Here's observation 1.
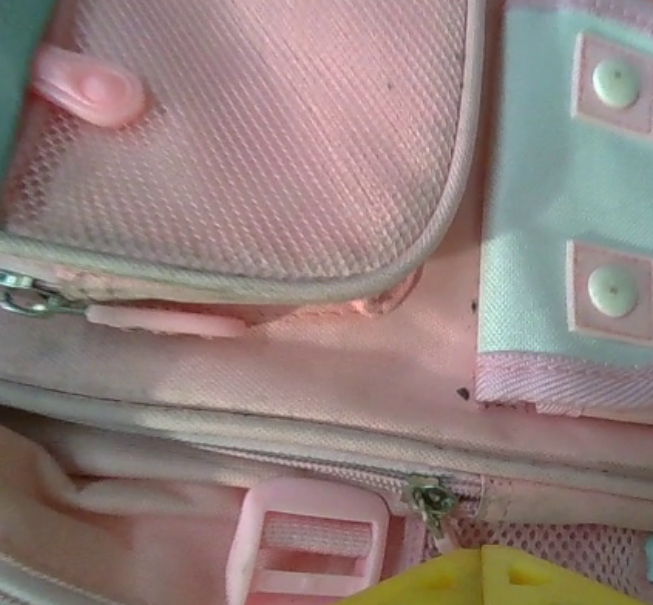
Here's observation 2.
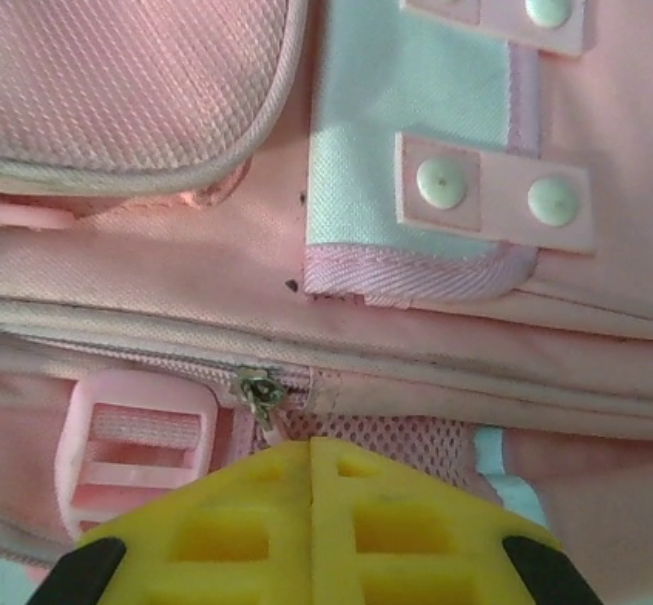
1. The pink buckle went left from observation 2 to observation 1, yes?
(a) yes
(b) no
b
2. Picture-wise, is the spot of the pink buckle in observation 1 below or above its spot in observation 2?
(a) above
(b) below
b
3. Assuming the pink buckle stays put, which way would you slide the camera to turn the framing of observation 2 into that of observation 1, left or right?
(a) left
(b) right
a
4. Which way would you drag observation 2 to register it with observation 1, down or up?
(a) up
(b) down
b
